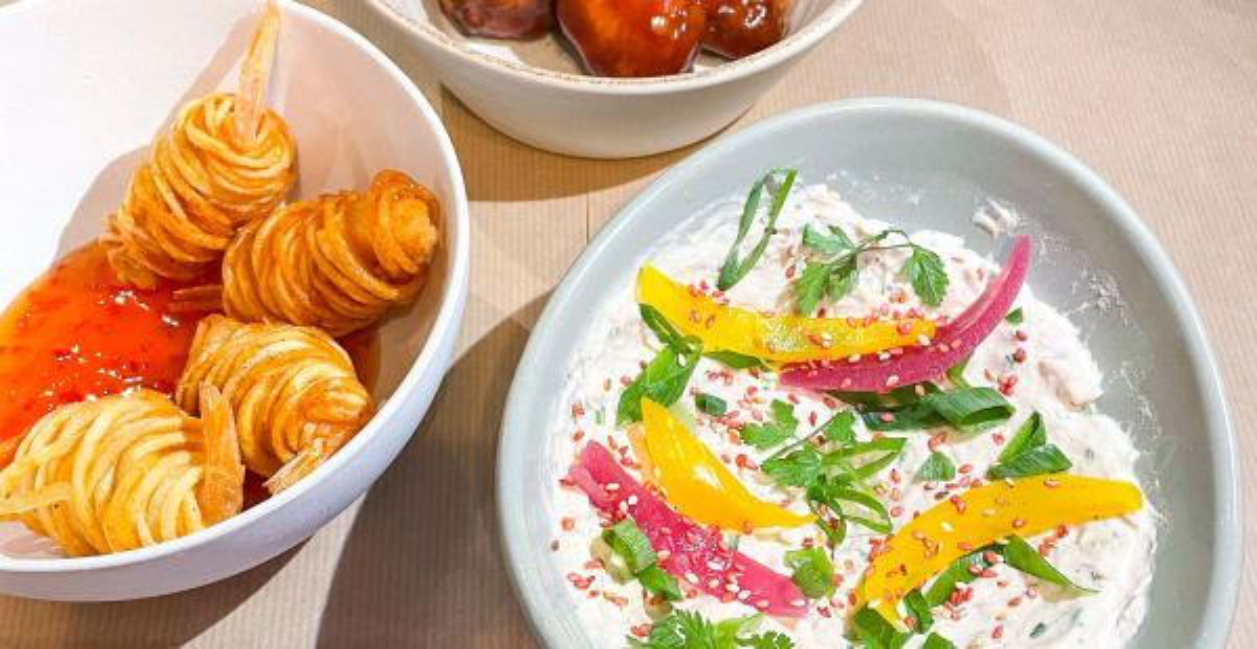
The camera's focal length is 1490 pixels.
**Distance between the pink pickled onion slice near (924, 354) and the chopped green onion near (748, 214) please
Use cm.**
about 5.1cm

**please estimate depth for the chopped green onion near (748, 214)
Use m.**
about 0.343m

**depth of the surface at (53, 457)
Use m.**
about 0.286m

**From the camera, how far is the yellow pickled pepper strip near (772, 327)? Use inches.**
about 13.1in

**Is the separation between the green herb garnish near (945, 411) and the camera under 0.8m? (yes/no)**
yes

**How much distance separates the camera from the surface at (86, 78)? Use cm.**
about 32.6cm

